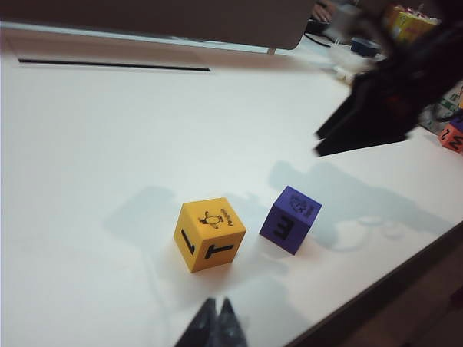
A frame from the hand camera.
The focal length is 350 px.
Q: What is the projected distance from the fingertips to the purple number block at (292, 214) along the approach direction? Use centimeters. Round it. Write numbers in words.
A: Twenty-six centimetres
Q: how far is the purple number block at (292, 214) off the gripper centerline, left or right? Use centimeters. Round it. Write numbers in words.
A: Five centimetres to the right
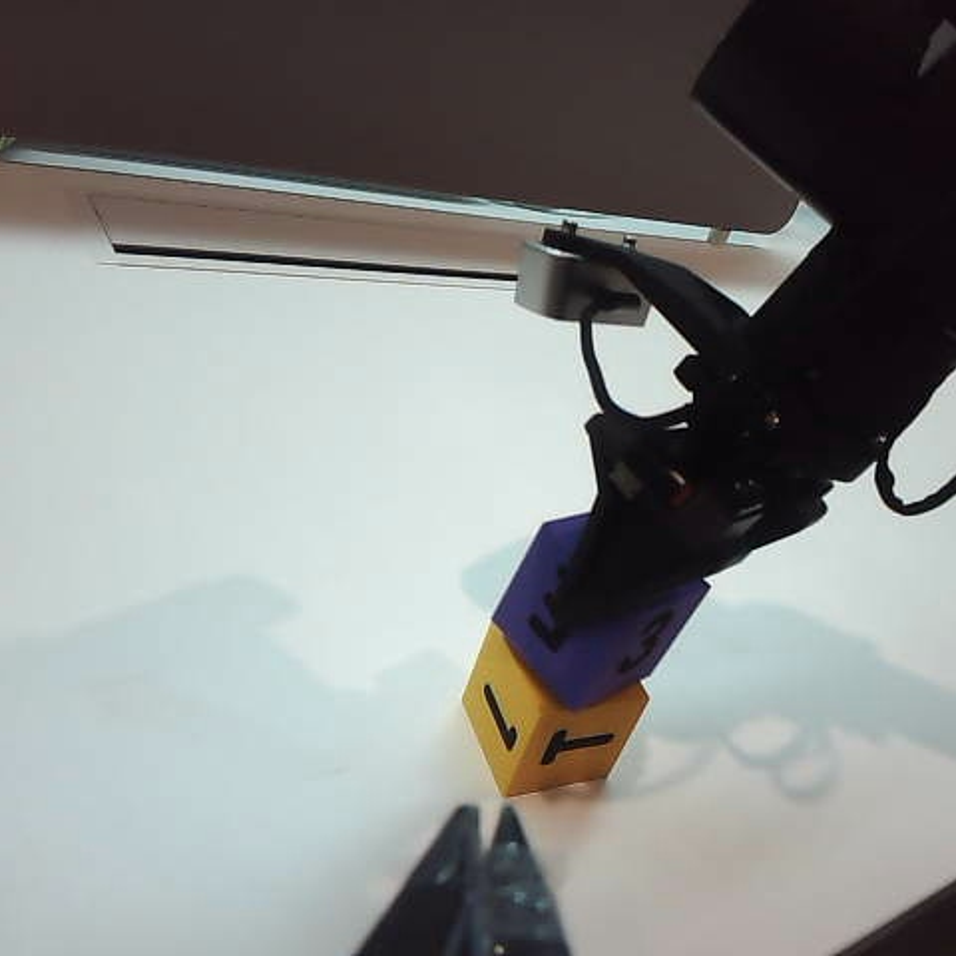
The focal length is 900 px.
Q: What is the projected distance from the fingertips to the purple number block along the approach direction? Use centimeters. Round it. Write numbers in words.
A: Nineteen centimetres
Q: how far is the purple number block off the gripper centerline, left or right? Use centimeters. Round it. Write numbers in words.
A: One centimetre to the right
